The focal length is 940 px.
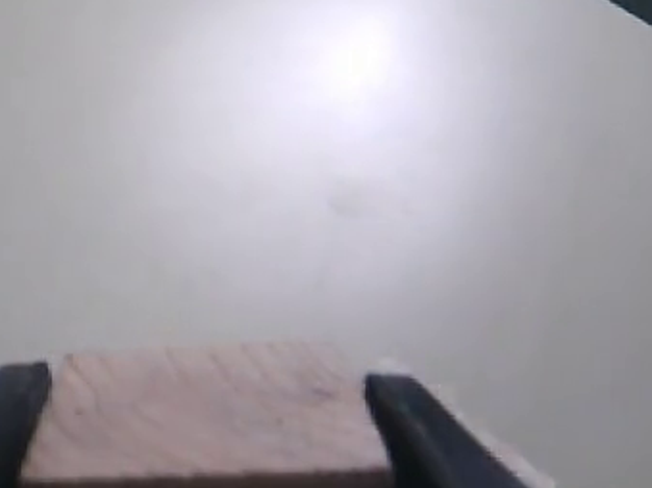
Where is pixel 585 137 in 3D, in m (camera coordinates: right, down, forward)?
(0.190, -0.080, 0.732)

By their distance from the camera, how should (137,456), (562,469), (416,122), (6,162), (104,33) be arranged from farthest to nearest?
(416,122) > (104,33) > (562,469) > (6,162) > (137,456)

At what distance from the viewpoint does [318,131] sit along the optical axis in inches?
23.15

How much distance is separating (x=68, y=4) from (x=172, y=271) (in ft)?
0.652

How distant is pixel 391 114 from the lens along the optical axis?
25.09 inches

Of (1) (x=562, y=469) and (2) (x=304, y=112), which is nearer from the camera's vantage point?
(1) (x=562, y=469)

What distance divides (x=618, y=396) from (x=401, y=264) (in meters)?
0.140

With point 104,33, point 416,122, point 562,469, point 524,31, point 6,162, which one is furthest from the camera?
point 524,31

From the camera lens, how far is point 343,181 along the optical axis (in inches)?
22.40

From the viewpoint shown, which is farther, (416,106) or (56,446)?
(416,106)

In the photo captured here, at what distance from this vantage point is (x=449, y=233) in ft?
1.922

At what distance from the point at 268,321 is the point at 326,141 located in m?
0.156

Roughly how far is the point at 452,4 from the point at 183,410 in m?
0.714

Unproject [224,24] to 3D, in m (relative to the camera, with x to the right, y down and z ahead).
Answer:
(-0.067, -0.145, 0.615)

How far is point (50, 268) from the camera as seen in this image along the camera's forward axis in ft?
1.409

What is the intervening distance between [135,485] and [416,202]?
50.9cm

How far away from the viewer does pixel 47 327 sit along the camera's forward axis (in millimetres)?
409

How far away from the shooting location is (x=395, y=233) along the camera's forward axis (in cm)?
56.2

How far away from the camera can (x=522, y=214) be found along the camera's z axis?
2.074 ft

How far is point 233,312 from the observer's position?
0.466 m

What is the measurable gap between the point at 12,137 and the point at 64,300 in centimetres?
10.1

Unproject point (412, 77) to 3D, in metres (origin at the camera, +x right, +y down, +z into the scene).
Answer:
(0.061, -0.118, 0.678)

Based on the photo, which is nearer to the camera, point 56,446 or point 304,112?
point 56,446
